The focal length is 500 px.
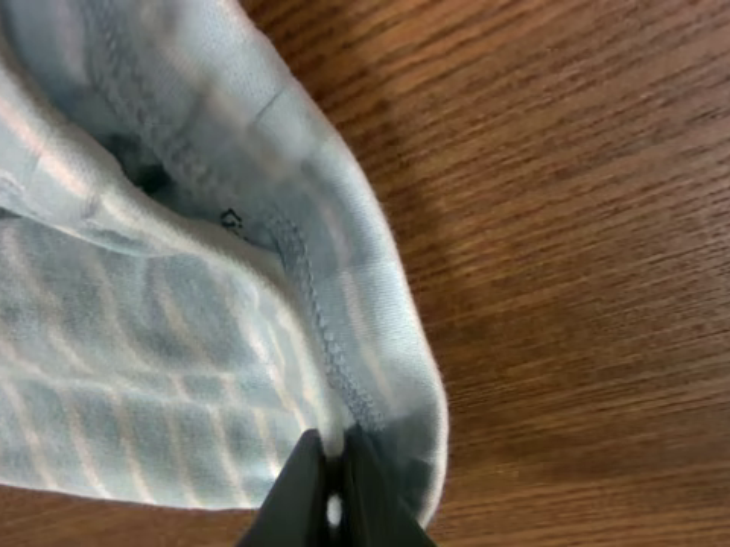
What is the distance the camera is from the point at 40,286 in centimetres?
11.0

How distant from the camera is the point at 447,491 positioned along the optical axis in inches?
4.54

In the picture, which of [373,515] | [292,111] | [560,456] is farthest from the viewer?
[560,456]

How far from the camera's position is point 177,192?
0.098 meters

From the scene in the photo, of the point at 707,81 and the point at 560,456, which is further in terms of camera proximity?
the point at 560,456

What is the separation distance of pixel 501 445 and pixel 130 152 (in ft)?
0.322

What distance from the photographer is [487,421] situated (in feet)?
0.345

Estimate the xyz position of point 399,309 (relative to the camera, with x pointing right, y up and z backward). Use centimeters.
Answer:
(0.7, -0.7, -9.8)

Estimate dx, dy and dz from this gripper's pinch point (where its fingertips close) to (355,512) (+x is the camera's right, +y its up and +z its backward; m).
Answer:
(0.003, 0.004, 0.032)

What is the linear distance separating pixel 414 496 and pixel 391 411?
0.020 m

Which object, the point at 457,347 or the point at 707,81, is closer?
the point at 707,81

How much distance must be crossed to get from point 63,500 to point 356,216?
12.7cm

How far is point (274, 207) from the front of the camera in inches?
3.82

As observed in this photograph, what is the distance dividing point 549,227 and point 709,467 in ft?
0.206

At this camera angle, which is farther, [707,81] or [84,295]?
[84,295]

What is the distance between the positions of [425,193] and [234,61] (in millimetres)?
40

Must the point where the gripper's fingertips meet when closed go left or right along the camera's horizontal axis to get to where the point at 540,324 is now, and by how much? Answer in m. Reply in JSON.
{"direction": "right", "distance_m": 0.037}

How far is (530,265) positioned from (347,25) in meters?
0.051

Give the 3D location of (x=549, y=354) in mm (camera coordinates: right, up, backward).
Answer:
(35, -16, -96)

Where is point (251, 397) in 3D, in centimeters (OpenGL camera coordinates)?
(-2.7, -2.9, -11.5)

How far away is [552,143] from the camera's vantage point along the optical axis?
0.080 metres

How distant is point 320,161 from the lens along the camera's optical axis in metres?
0.089

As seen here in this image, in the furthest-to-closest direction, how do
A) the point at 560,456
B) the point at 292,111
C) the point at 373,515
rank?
1. the point at 560,456
2. the point at 292,111
3. the point at 373,515

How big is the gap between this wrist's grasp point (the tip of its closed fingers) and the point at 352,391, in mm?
15

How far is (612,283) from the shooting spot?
0.290 ft

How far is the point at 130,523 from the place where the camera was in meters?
0.140

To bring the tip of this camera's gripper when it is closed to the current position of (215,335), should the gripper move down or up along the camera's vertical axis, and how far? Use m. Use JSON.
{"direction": "up", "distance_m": 0.021}
